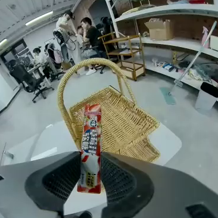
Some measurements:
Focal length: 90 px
<question>How far away does the spot at pixel (66, 131) sit from the point where this was shot?</question>
<answer>0.47 meters</answer>
<question>The spot at pixel (28, 86) — depth?</question>
<answer>1.51 meters</answer>
<question>Please compute the straight-line distance between the spot at pixel (66, 131) and the spot at pixel (40, 60).</question>
<answer>2.76 meters</answer>
<question>camera to the spot at pixel (40, 60) distance pls</question>
<answer>1.95 meters</answer>
